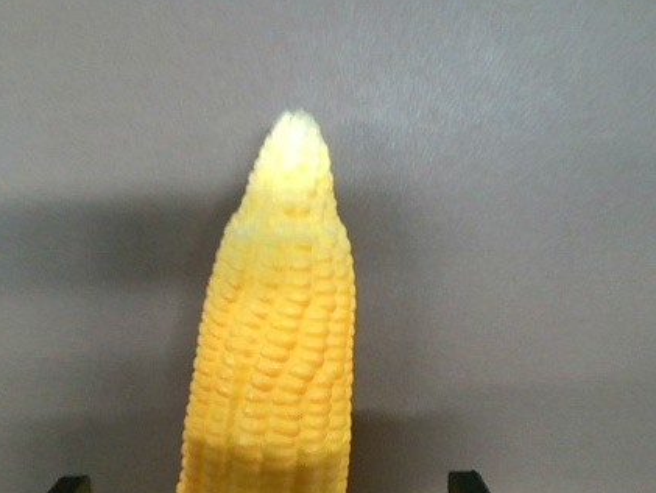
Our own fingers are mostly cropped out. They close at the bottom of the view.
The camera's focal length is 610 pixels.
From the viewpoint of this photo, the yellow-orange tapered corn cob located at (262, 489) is 153 mm away.
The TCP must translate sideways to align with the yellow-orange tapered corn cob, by 2 mm to the left.
